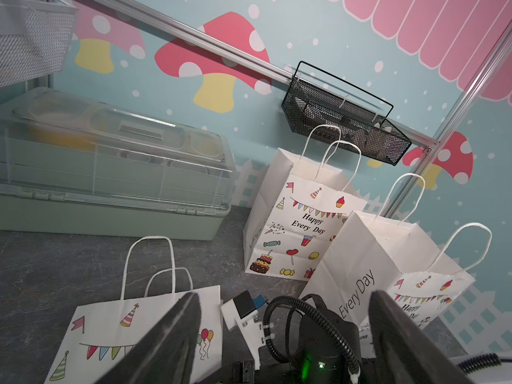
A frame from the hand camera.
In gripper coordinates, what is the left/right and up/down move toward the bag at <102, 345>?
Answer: left by 26.9 cm, down by 27.5 cm
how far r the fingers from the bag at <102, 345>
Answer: 40.8 cm
